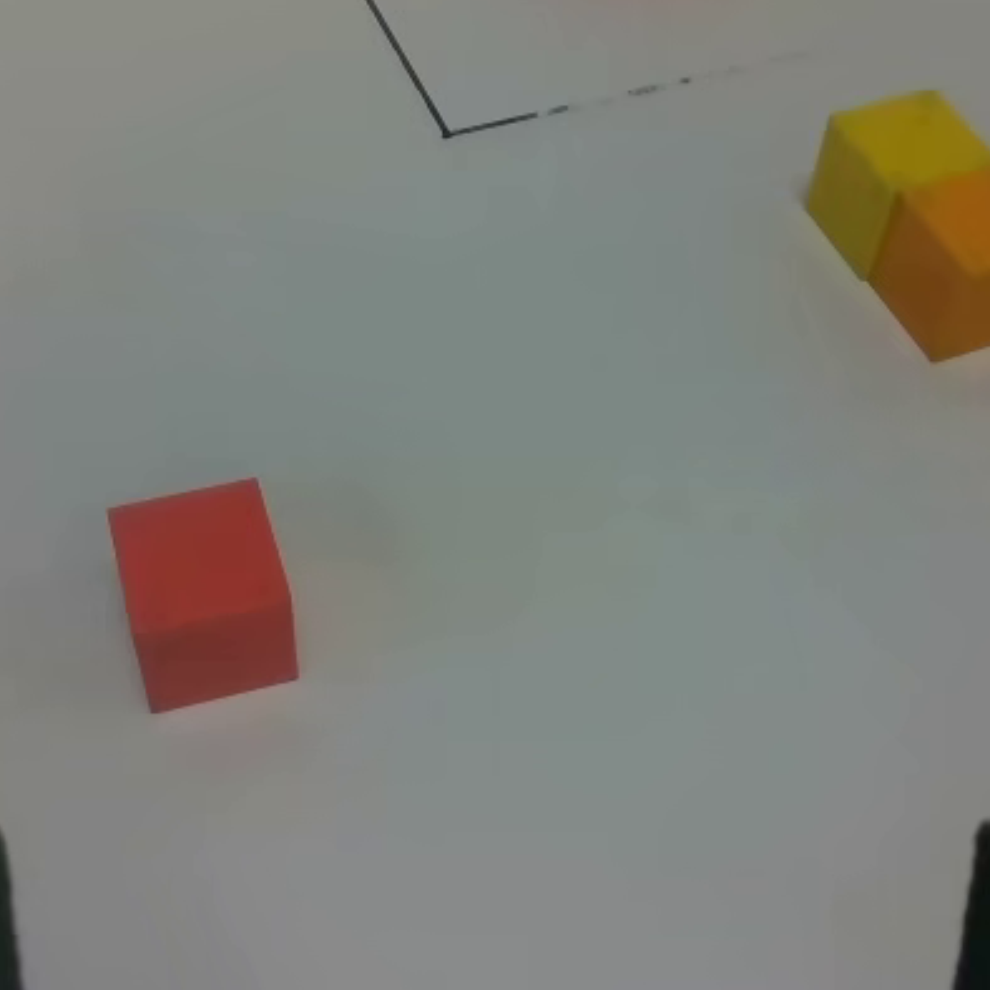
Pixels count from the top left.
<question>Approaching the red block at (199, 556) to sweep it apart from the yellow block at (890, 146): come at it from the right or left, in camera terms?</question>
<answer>Right.</answer>
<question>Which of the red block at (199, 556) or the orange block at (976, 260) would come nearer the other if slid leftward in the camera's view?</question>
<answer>The orange block.</answer>
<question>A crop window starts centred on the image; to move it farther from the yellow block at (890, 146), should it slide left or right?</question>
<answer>Left.</answer>
